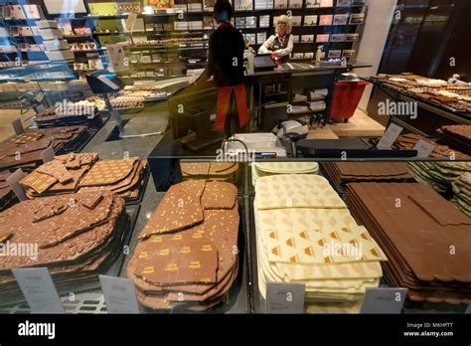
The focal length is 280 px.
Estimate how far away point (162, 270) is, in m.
0.673
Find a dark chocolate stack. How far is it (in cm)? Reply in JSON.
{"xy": [188, 249], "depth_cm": 72.2}
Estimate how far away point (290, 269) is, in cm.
64.6
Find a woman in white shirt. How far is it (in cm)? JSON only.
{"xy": [279, 41], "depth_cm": 325.9}
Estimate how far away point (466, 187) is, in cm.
88.0
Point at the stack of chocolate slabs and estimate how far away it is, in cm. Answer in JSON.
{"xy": [313, 244], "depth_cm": 70.8}
